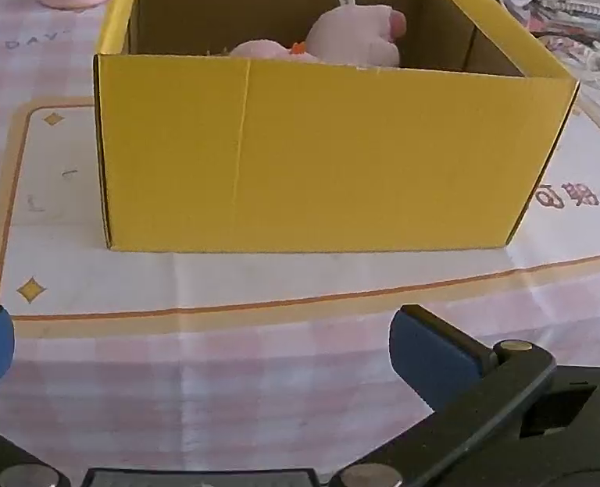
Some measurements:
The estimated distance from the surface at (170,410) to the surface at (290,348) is seven centimetres.
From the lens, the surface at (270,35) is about forty-four centimetres away.
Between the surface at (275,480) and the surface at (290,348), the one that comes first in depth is the surface at (275,480).
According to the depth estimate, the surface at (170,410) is twenty-eight centimetres from the camera.
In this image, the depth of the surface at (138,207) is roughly twenty-eight centimetres.
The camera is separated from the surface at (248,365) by twenty-eight centimetres.
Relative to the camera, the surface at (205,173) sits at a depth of twenty-seven centimetres.
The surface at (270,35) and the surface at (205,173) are twenty-two centimetres apart.
